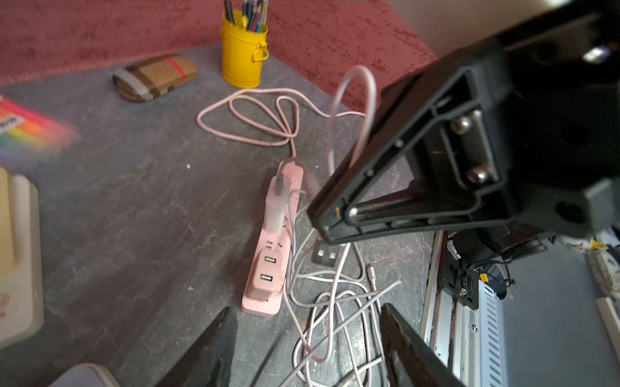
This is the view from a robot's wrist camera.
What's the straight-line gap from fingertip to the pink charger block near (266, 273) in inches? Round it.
5
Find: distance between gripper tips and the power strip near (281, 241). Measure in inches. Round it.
8
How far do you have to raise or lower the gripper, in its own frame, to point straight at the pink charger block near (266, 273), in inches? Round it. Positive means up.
-3
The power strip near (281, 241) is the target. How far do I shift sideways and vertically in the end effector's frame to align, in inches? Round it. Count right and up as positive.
-1, -4
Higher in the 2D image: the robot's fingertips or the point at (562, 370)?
the robot's fingertips
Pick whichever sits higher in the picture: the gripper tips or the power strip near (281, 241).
the power strip near (281, 241)
